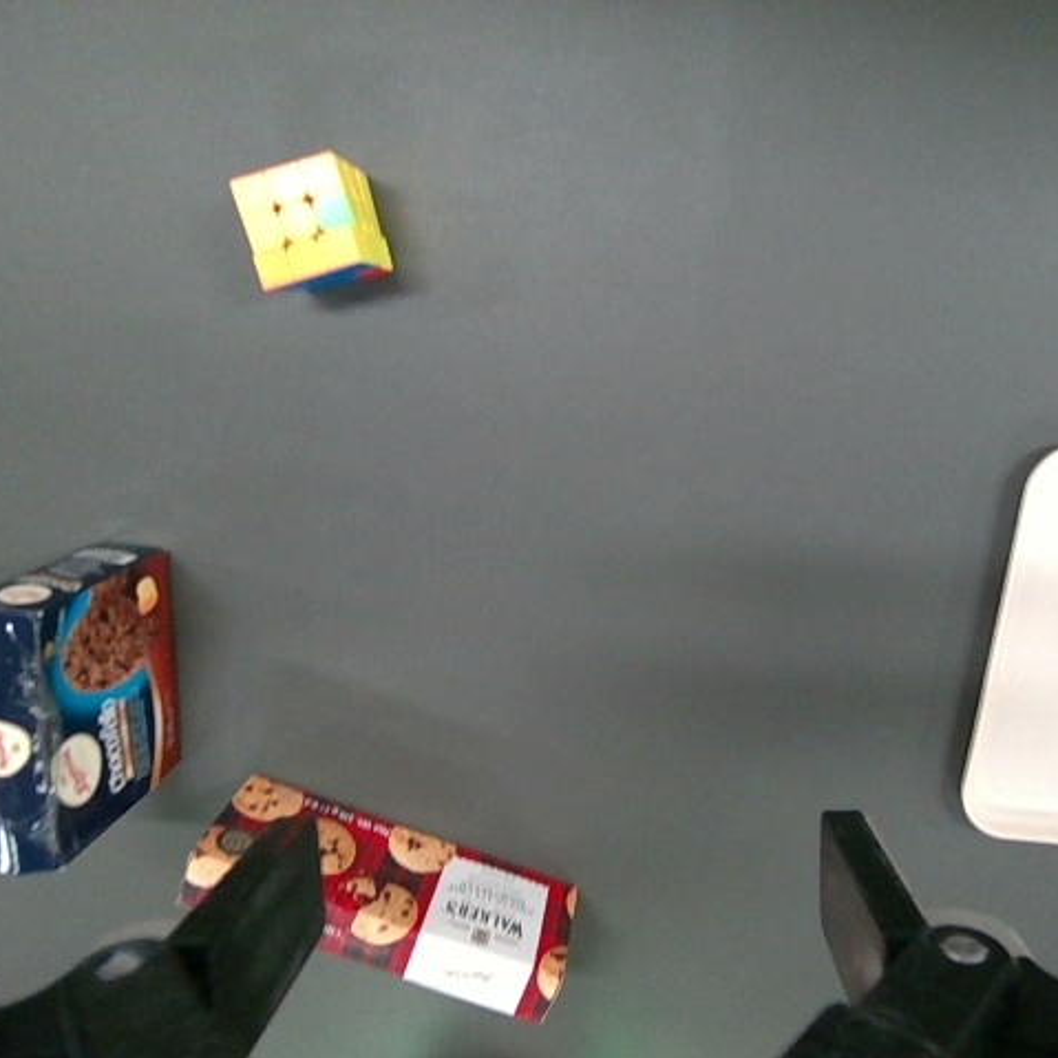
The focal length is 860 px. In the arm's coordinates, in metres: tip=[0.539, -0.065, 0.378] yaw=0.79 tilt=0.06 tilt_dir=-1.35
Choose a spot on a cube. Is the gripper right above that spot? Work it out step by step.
Cube: at (308, 208)
Going straight down, the gripper lands at: (625, 491)
Error right in the image ≈ -0.165 m
Error up in the image ≈ 0.162 m
Image right, in the arm's axes = (cos(yaw), sin(yaw)) = (cos(0.79), sin(0.79)) = (0.704, 0.710)
Image up, in the arm's axes = (-sin(yaw), cos(yaw)) = (-0.710, 0.704)
Move = error right * image right + error up * image up = -0.165 * (0.704, 0.710) + 0.162 * (-0.710, 0.704) = (-0.231, -0.003) m
New position = tip + move = (0.539, -0.065) + (-0.231, -0.003) = (0.308, -0.068) m
Length of the move = sqrt((-0.231)^2 + (-0.003)^2) = 0.231 m
Lined up (within 0.02 m)? 0.231 >= 0.02, so no
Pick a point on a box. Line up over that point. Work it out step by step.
Box: at (69, 646)
Going straight down, the gripper lands at: (625, 491)
Error right in the image ≈ -0.308 m
Error up in the image ≈ -0.071 m
Image right, in the arm's axes = (cos(yaw), sin(yaw)) = (cos(0.79), sin(0.79)) = (0.704, 0.710)
Image up, in the arm's axes = (-sin(yaw), cos(yaw)) = (-0.710, 0.704)
Move = error right * image right + error up * image up = -0.308 * (0.704, 0.710) + (-0.071) * (-0.710, 0.704) = (-0.166, -0.269) m
New position = tip + move = (0.539, -0.065) + (-0.166, -0.269) = (0.373, -0.334) m
Length of the move = sqrt((-0.166)^2 + (-0.269)^2) = 0.316 m
Lined up to begin with (within 0.02 m)? 0.316 >= 0.02, so no
